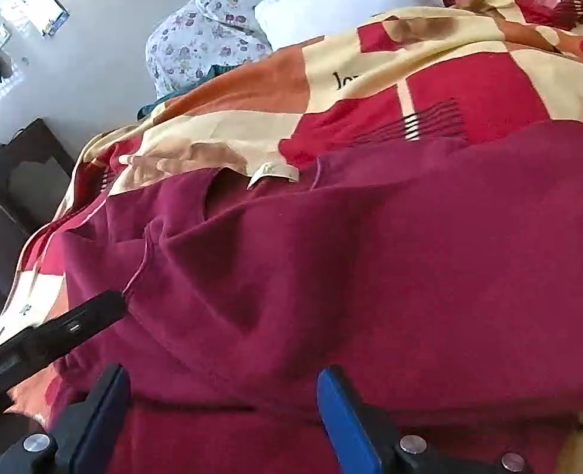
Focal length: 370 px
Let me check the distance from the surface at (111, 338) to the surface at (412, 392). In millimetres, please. Estimated: 211 mm.
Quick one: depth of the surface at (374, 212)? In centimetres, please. It's 17.6 cm away.
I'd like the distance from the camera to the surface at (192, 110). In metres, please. Approximately 0.490 m.
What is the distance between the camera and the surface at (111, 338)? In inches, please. It's about 9.3 in away.
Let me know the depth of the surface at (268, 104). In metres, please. It's 0.450 m away.
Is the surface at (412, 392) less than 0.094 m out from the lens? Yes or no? No
